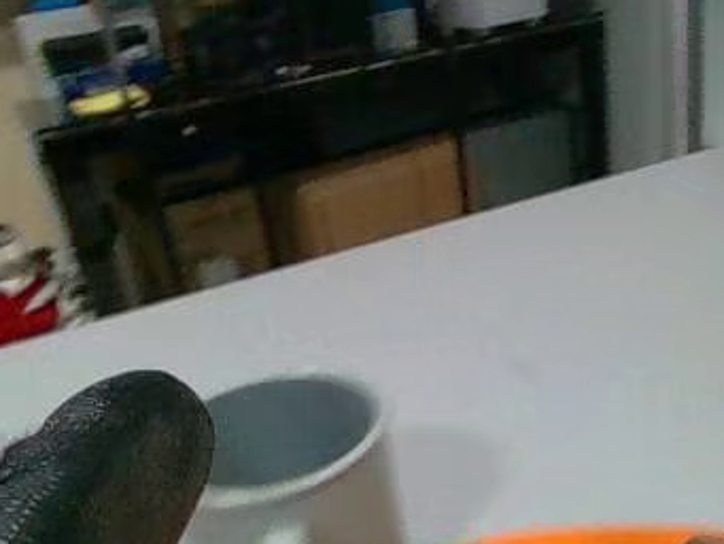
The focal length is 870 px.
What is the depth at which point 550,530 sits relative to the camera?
327 millimetres

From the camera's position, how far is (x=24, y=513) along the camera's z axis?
0.067 metres

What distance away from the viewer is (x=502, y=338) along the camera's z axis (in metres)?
0.497

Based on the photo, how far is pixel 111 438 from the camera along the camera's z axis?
7.9cm

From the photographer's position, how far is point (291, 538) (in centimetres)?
25.7

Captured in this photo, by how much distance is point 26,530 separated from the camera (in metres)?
0.065

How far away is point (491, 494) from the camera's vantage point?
1.171ft
